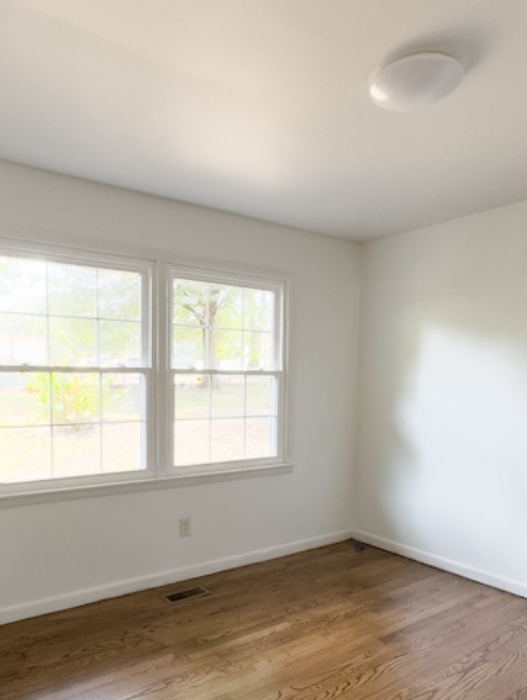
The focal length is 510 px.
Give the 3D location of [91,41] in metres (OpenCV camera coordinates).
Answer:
(-0.60, -1.03, 1.84)

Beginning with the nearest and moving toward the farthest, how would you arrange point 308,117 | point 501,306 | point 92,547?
point 308,117, point 92,547, point 501,306

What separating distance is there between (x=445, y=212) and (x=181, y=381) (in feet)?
6.98

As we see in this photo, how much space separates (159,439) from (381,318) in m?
2.12

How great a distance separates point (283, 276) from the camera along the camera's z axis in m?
3.92

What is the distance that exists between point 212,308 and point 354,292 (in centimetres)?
141

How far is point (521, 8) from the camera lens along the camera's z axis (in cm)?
177

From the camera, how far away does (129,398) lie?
314 cm

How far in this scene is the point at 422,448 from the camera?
3.90 metres

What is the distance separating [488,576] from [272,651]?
5.86 ft

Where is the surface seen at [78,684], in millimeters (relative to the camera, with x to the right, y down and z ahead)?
(-829, 1497, 2012)

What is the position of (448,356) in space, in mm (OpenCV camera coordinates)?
(1311, 82, 3812)

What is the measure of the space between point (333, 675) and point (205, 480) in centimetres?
153

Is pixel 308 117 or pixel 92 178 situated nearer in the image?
pixel 308 117

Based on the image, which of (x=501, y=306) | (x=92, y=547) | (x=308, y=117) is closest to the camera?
(x=308, y=117)

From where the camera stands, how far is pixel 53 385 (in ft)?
9.28

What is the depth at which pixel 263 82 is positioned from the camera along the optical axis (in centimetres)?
212

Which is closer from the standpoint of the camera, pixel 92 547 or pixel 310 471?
pixel 92 547

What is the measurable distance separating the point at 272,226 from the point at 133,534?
2.39 metres

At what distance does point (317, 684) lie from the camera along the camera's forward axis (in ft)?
6.97

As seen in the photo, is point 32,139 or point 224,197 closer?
point 32,139

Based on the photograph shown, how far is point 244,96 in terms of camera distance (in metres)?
2.22

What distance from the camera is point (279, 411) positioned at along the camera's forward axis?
387 cm
